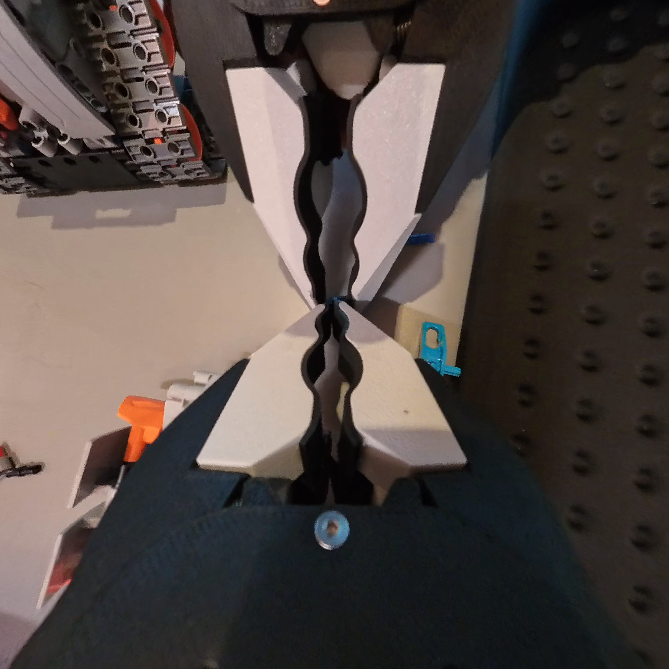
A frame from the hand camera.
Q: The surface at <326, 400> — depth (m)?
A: 0.153m
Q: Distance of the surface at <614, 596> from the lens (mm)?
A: 106mm
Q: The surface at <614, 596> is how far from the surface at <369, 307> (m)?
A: 0.153m
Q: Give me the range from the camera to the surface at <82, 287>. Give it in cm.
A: 18.3cm
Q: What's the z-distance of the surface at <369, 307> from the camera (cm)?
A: 16.0cm
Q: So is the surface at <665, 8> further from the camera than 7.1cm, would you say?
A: yes
